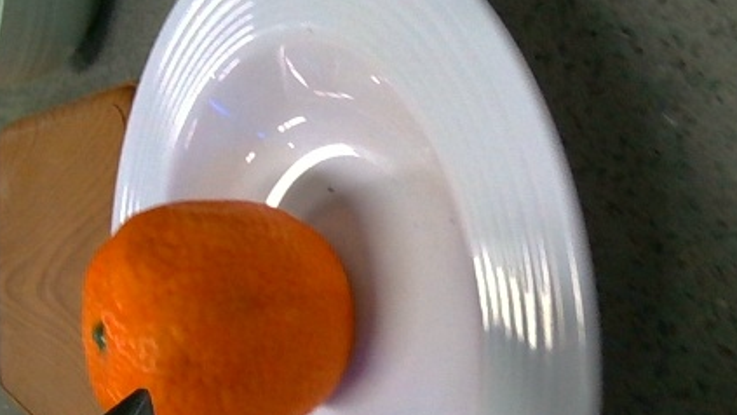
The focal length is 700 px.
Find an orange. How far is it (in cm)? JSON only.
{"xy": [222, 323], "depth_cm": 16.7}
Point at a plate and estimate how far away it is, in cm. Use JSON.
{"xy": [509, 211], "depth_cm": 12.6}
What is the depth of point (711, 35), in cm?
12.8
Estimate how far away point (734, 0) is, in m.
0.125
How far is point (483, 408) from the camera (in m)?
0.134
